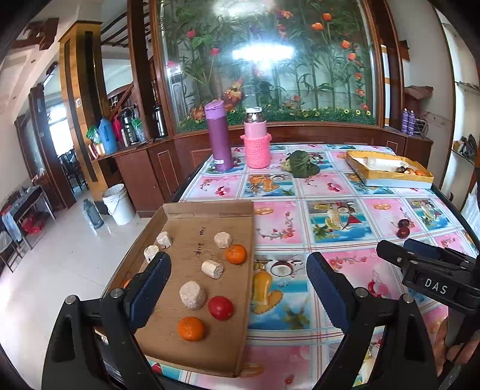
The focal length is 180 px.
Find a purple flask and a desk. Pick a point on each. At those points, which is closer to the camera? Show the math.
Purple flask: at (218, 136), depth ≈ 53.9 cm
Desk: at (345, 210), depth ≈ 34.8 cm
Depths: 34.8 < 53.9
Closer to the camera: desk
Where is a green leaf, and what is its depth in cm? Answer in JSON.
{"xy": [301, 163], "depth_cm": 49.3}
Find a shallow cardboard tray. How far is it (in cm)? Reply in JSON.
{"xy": [192, 270], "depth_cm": 27.3}
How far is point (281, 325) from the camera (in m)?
0.186
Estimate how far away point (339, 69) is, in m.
1.033
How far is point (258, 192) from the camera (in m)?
0.456
